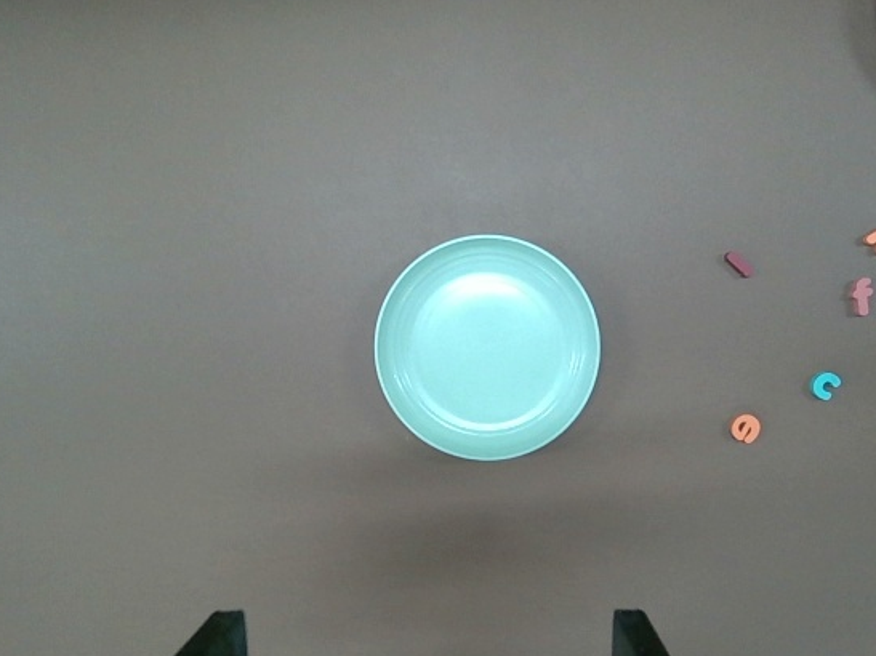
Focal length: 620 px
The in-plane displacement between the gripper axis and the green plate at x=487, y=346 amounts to 2 centimeters right and 7 centimeters up.
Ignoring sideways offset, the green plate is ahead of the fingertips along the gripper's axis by 40 centimeters.
